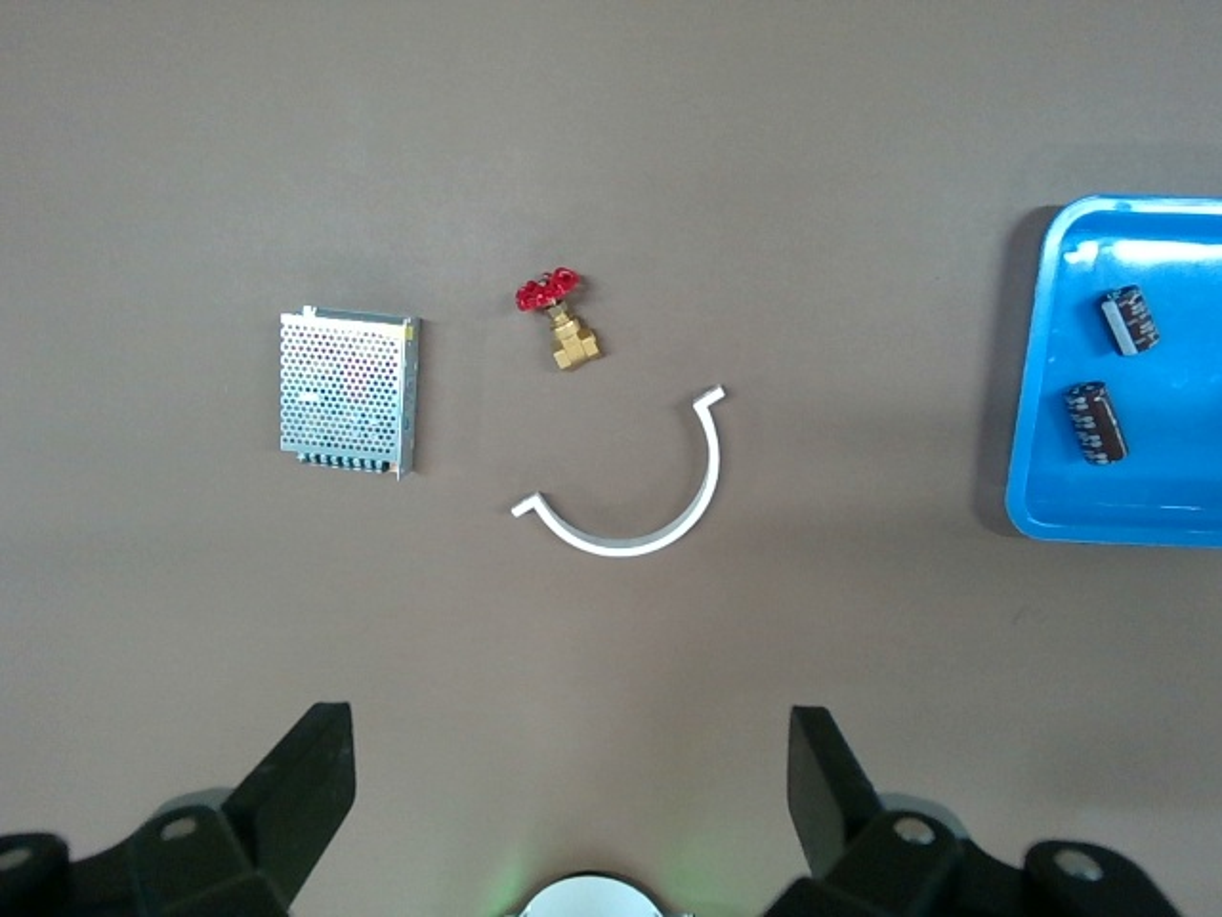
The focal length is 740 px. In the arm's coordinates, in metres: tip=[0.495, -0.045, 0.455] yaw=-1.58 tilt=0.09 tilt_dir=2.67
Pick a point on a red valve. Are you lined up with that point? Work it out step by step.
Red valve: pixel (537, 295)
Where the gripper would land: (626, 449)
Gap right in the picture ≈ -0.064 m
Gap up in the picture ≈ 0.125 m
Picture right, in the arm's axes = (cos(yaw), sin(yaw)) = (cos(-1.58), sin(-1.58)) = (-0.009, -1.000)
Picture up, in the arm's axes = (-sin(yaw), cos(yaw)) = (1.000, -0.009)
Move = gap right * picture right + gap up * picture up = -0.064 * (-0.009, -1.000) + 0.125 * (1.000, -0.009) = (0.126, 0.063) m
New position = tip + move = (0.495, -0.045) + (0.126, 0.063) = (0.621, 0.018) m
Distance to move = sqrt(0.126^2 + 0.063^2) = 0.141 m
Lined up (within 0.02 m)? 0.141 >= 0.02, so no
